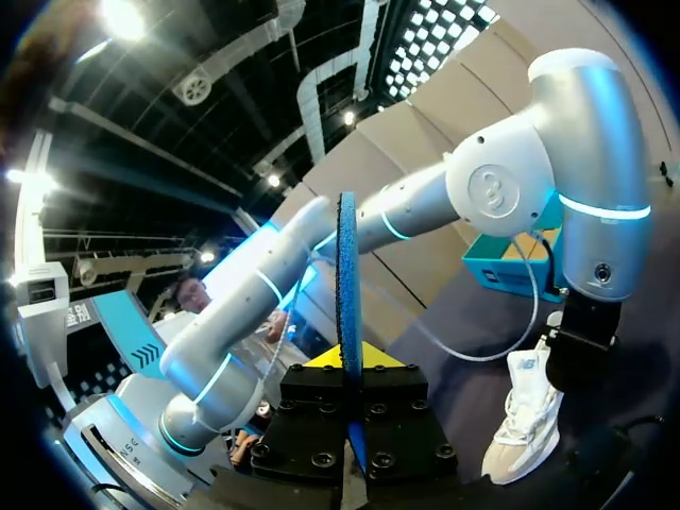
Prompt: What distance is the point at (x=375, y=128) from the camera at?
A: 1.7m
B: 3.0m
Response: A

Prompt: Which sits further from the lens, the point at (x=338, y=168) or the point at (x=506, y=362)?
A: the point at (x=338, y=168)
B: the point at (x=506, y=362)
Response: A

Prompt: How far is the point at (x=486, y=122) from where the picture was taken?
A: 1.7m
B: 3.5m
C: 5.0m
D: 2.4m
Response: A

Prompt: Say whether the point at (x=198, y=202) sits closer to the lens than the point at (x=346, y=158) does.
A: No
B: Yes
Response: A

